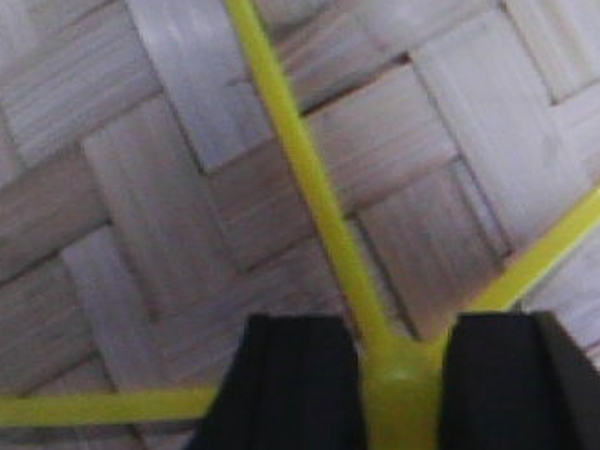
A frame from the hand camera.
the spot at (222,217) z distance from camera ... 0.131 m.
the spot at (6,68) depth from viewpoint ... 0.138 m.
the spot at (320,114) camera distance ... 0.128 m.
